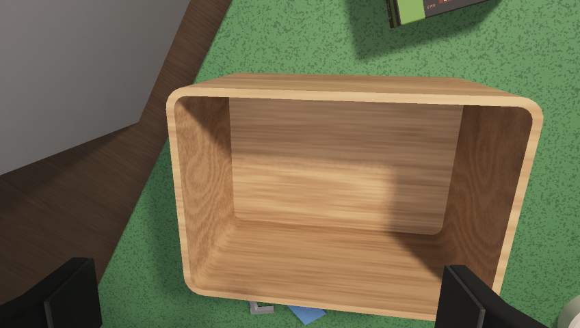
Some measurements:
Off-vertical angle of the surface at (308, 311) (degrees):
90
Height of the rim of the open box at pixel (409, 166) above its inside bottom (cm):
12.1
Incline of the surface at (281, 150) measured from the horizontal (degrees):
0
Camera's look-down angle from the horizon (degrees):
69
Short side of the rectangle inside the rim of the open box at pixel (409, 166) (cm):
15.8
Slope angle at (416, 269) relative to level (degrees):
90
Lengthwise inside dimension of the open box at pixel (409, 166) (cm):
22.7
